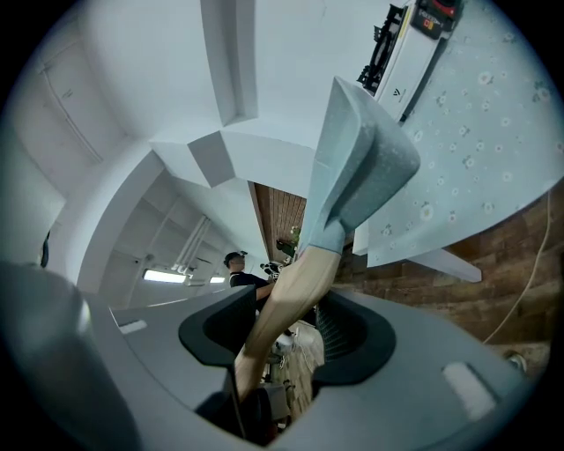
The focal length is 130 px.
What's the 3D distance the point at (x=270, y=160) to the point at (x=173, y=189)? The distance of the point at (x=270, y=160) from the point at (x=173, y=189) is about 2.15 m.
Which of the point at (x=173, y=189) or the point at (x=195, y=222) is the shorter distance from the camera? Of the point at (x=173, y=189) and the point at (x=195, y=222), the camera is closer to the point at (x=173, y=189).
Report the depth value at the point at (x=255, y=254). The depth of the point at (x=255, y=254) is 4.61 m.
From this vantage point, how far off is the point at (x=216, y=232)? The distance from the camera to the point at (x=216, y=232) is 3.52 m.
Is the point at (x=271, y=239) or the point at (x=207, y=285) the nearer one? In the comparison between the point at (x=271, y=239) and the point at (x=207, y=285), the closer to the camera is the point at (x=271, y=239).
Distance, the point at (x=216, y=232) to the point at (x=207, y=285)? The distance separating the point at (x=216, y=232) and the point at (x=207, y=285) is roughly 1.95 m.
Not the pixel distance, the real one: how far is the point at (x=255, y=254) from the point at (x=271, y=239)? The direct distance between the point at (x=255, y=254) and the point at (x=271, y=239) works out to 2.13 m.
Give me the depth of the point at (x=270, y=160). From the viewpoint of this photo, the point at (x=270, y=160) is 0.72 m away.
